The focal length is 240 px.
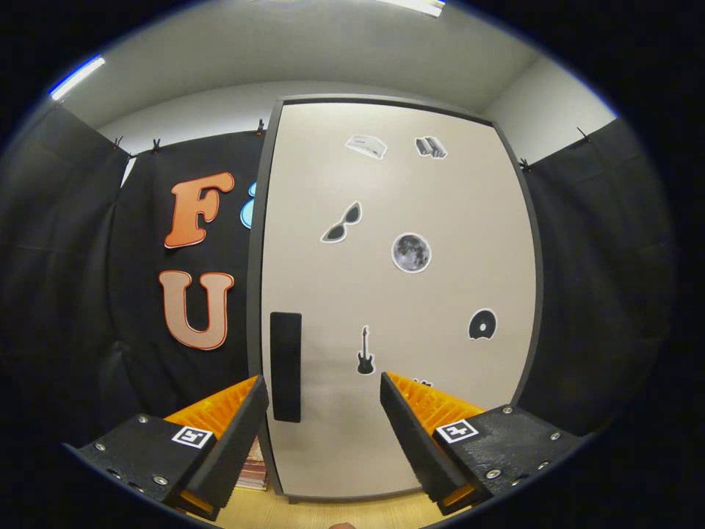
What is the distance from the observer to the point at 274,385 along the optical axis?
8.16 inches

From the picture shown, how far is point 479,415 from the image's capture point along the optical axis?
0.07m

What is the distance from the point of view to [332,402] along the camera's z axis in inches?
9.09

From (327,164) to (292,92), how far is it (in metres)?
1.75

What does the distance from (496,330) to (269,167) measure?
14.69 inches

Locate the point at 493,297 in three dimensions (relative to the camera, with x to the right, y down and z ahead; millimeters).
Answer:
(179, 45, 254)

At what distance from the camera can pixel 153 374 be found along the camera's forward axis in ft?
2.07

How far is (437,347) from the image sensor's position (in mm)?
243

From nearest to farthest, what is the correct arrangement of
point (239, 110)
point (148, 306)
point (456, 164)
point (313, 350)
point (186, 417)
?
point (186, 417)
point (313, 350)
point (456, 164)
point (148, 306)
point (239, 110)

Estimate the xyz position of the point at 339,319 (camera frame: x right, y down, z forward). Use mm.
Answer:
(-13, 66, 243)

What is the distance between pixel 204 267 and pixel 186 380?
0.55m

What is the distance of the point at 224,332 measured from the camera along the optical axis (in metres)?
0.69

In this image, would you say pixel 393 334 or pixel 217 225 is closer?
pixel 393 334

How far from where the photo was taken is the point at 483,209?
0.27m

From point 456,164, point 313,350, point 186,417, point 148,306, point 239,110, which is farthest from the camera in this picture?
point 239,110

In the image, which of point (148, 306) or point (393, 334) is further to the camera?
point (148, 306)

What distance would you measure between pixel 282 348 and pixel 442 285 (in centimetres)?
18.8

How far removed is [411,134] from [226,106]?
169.2 centimetres

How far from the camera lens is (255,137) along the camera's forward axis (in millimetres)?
822

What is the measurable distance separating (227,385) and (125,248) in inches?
30.36

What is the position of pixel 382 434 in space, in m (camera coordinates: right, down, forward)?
(0.051, 0.248, 0.228)

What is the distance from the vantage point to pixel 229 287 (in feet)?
2.31

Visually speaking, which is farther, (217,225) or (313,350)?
(217,225)
